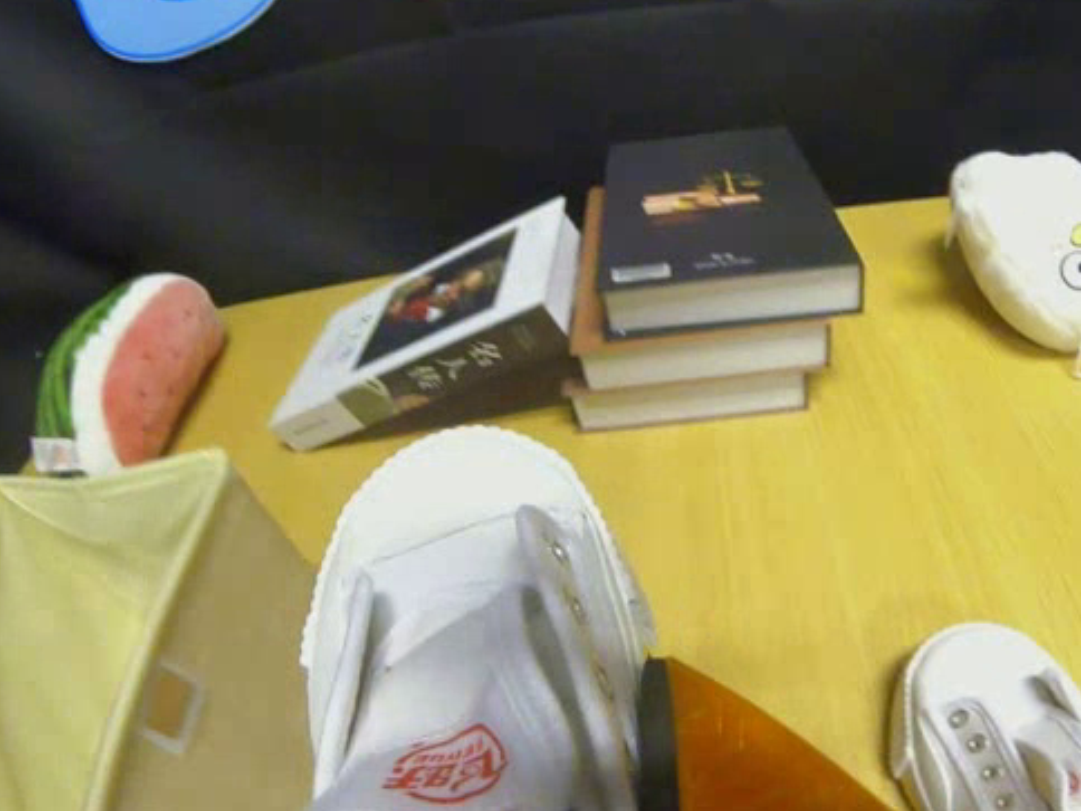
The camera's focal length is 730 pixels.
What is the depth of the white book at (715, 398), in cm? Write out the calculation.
Actual size ~ 16.1 cm
Edge pixels: (574, 408), (805, 392)
Apparent size = sqrt((805 - 574)**2 + (408 - 392)**2) = 232 px
Depth = focal length * actual size / apparent size = 730 * 16.1 / 232 = 50.7 cm
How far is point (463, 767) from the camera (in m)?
0.090
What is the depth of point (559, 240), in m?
0.532
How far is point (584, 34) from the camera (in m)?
0.717
